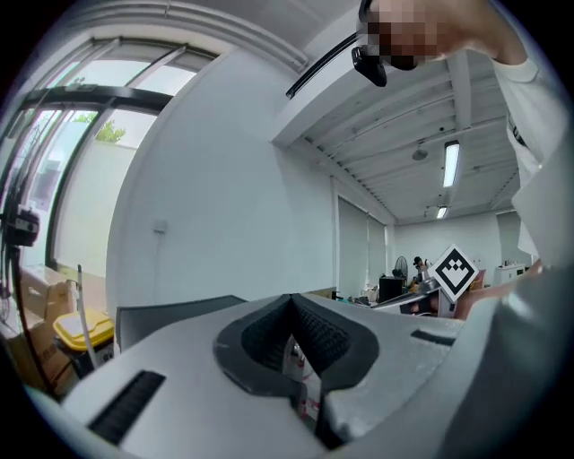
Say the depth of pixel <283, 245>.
About 137.9cm.
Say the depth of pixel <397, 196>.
About 289.3cm.
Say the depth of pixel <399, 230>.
About 443.0cm.
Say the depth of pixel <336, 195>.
About 210.1cm.
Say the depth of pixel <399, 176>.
About 208.6cm.
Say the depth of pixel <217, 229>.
About 100.8cm.
